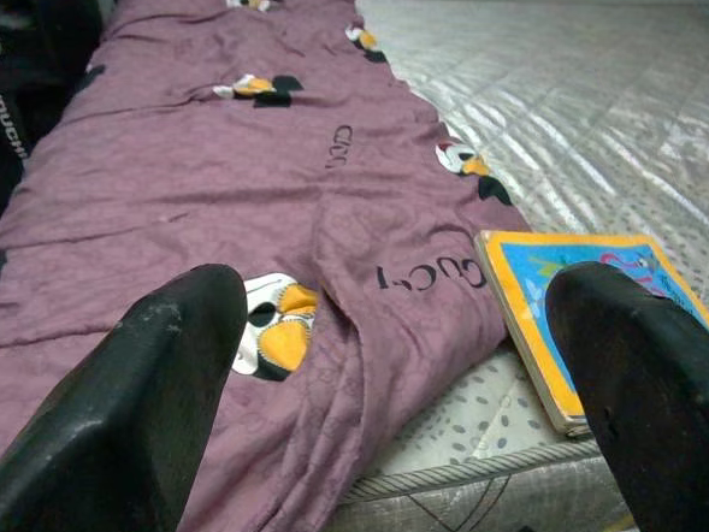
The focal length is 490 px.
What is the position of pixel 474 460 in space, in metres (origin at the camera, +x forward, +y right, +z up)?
(0.302, 0.074, -0.120)

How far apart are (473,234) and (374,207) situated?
0.086 metres

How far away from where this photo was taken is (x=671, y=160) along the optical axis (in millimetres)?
639

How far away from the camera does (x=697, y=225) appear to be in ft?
1.705

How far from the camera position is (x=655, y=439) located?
6.5 centimetres

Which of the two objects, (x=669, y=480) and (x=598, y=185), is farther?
(x=598, y=185)

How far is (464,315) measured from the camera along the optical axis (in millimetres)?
330

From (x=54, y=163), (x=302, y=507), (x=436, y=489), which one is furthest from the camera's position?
(x=54, y=163)

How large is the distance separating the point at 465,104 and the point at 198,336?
2.465ft

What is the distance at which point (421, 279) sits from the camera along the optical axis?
0.362 meters

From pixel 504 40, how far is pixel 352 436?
41.10 inches

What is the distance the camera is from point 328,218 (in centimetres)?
39.1

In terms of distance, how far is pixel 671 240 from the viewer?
49.5cm

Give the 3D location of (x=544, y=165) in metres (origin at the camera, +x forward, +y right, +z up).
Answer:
(0.611, 0.239, 0.126)

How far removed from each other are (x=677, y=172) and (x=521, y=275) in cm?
38.5

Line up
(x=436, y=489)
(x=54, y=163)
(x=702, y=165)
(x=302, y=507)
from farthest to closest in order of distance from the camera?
(x=702, y=165), (x=54, y=163), (x=436, y=489), (x=302, y=507)

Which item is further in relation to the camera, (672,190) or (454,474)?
(672,190)

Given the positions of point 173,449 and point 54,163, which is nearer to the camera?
point 173,449

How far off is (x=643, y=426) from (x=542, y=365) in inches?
10.84

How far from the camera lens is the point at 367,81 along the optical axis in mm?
754

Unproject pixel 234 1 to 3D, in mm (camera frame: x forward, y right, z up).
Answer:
(999, -245, 538)

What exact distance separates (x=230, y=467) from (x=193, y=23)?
0.908m

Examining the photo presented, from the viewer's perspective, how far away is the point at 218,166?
531mm
